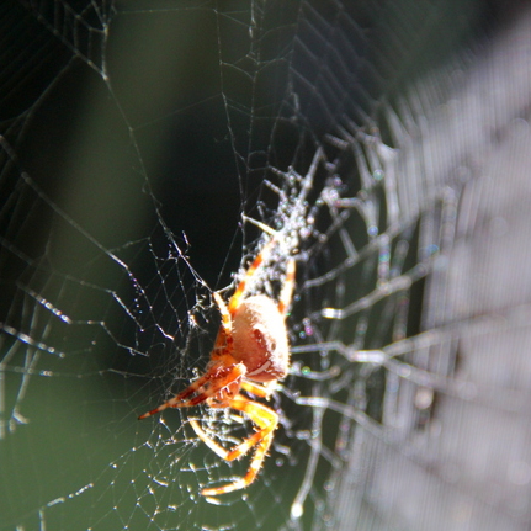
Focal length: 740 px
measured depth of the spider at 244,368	8.1 cm
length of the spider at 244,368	2.9 cm
